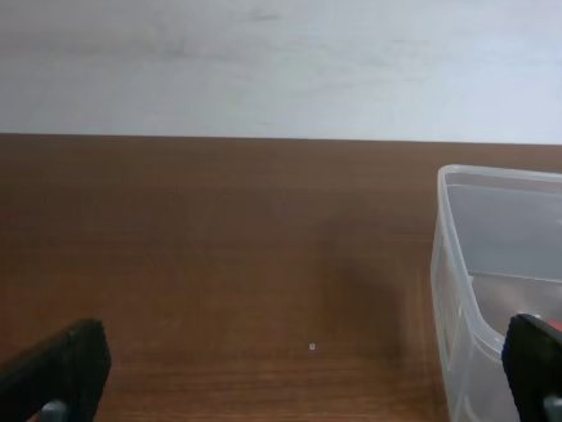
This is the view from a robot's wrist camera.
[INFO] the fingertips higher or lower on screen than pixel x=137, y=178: lower
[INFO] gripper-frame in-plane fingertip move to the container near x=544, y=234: 19.5 cm to the right, 11.2 cm down
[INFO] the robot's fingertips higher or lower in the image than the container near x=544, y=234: lower
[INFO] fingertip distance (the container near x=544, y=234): 31.7 cm
